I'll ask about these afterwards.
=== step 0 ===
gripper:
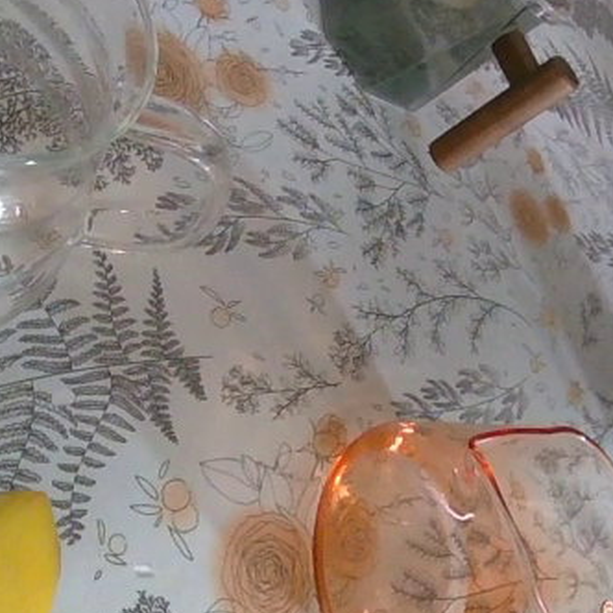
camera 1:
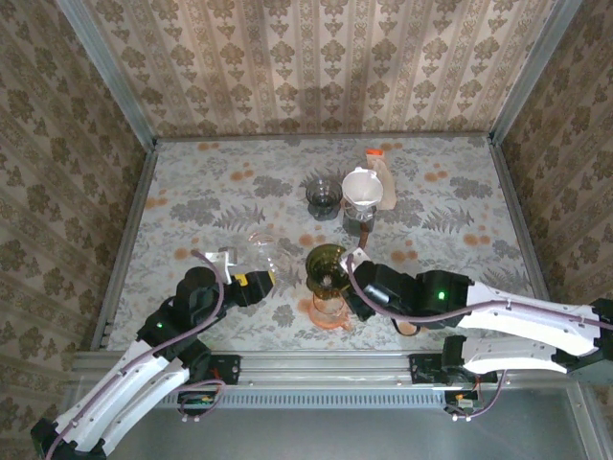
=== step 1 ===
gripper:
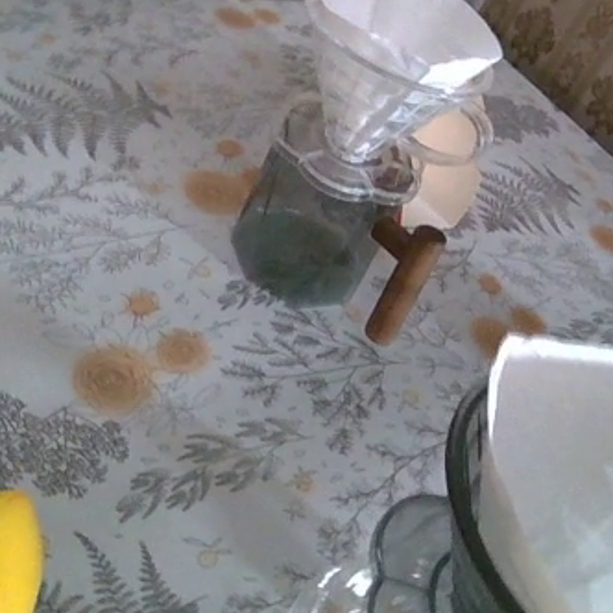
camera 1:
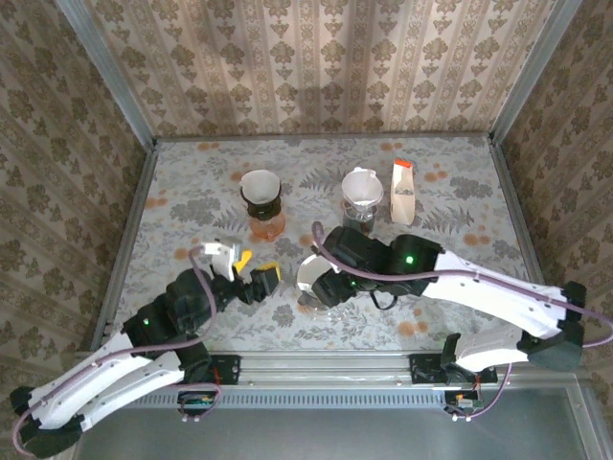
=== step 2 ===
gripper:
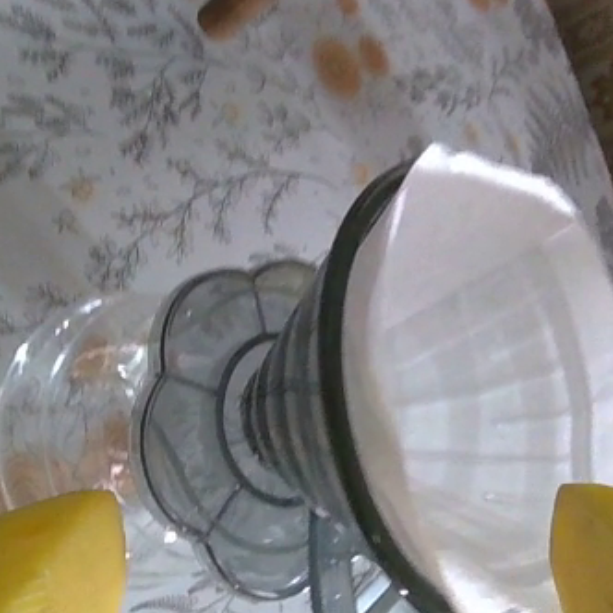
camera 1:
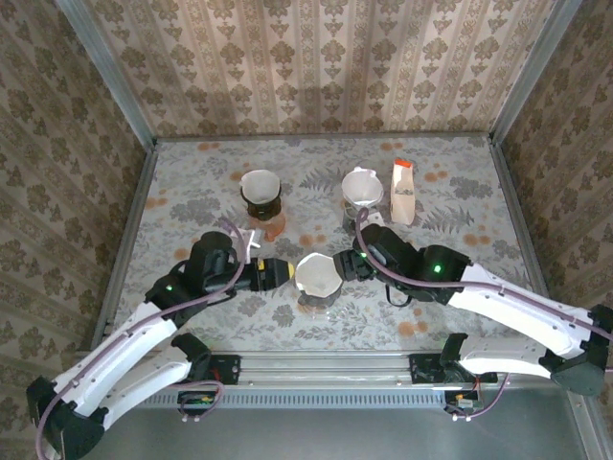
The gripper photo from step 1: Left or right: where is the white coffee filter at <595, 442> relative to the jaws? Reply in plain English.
Easy: right.
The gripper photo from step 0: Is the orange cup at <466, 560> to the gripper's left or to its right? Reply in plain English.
Should be right.
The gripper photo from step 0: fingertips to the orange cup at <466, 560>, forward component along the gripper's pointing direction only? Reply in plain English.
15.0 cm in the pointing direction.
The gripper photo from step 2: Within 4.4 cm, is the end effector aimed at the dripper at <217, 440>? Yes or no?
No.
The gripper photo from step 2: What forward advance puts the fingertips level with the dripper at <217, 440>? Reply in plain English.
8.1 cm in the pointing direction.
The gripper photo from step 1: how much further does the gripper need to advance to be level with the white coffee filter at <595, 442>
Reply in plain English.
Roughly 11.6 cm.
